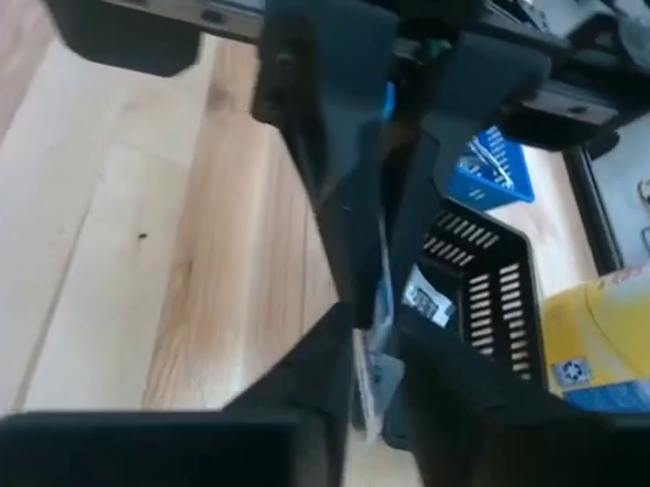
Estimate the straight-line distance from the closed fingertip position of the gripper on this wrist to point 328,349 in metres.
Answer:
0.033

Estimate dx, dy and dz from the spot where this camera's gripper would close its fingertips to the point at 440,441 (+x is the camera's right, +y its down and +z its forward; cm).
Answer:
(0.7, 1.4, -3.6)

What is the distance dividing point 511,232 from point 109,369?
0.251 meters

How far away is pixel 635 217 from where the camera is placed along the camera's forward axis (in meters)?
2.676

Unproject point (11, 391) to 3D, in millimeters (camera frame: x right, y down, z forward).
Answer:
(-124, 59, 174)

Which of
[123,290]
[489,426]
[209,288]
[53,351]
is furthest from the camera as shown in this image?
[209,288]

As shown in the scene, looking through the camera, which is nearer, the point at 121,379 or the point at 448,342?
the point at 448,342

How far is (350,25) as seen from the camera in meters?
0.095

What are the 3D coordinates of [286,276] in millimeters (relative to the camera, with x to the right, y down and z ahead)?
(-23, 19, 257)

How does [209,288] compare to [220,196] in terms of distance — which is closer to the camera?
[209,288]

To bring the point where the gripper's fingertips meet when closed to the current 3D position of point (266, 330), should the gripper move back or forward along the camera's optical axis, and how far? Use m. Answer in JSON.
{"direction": "forward", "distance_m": 0.128}

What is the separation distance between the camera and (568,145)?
0.514 feet

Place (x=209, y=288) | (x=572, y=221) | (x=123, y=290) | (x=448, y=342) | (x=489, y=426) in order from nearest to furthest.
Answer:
1. (x=489, y=426)
2. (x=448, y=342)
3. (x=123, y=290)
4. (x=209, y=288)
5. (x=572, y=221)

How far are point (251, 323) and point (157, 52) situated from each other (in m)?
0.146

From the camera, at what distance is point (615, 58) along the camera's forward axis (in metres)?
0.120

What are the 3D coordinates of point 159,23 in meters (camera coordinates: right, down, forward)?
(-0.045, -0.060, 0.120)

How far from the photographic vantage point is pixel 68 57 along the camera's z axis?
0.248 m

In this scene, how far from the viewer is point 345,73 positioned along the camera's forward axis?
0.321 ft

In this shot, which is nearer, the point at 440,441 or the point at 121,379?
the point at 440,441

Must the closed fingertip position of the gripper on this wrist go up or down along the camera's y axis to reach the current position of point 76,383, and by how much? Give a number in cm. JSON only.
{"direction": "down", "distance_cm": 4.0}

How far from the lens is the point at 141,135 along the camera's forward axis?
0.250 metres

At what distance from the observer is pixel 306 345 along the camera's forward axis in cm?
8.1

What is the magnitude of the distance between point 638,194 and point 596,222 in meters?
3.000

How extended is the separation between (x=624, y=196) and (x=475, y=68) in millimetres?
3222

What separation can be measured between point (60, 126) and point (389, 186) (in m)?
0.195

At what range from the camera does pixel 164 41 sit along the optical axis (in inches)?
4.91

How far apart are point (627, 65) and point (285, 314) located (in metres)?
0.188
